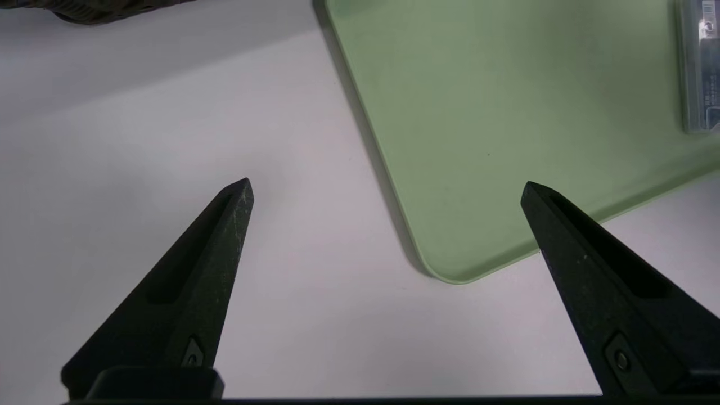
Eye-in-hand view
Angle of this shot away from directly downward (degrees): 10
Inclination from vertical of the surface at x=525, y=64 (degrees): 90
